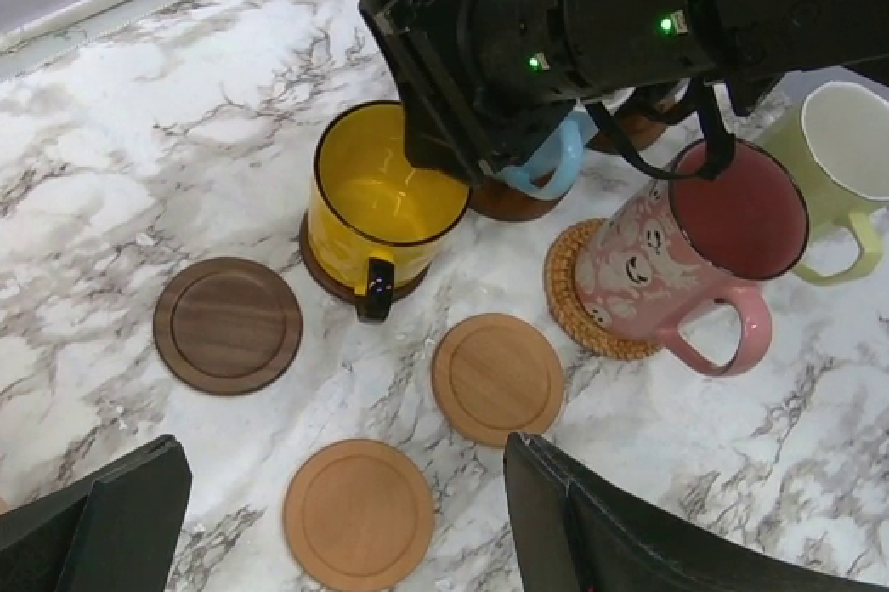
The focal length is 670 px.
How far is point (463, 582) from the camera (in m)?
0.402
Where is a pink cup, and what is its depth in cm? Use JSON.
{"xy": [694, 245], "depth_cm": 35.1}
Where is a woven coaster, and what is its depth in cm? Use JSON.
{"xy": [565, 305], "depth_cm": 46.1}
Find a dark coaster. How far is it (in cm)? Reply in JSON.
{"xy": [228, 318], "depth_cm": 41.2}
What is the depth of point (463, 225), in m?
0.469
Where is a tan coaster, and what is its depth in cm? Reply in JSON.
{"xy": [357, 506], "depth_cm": 39.6}
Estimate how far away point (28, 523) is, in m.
0.092
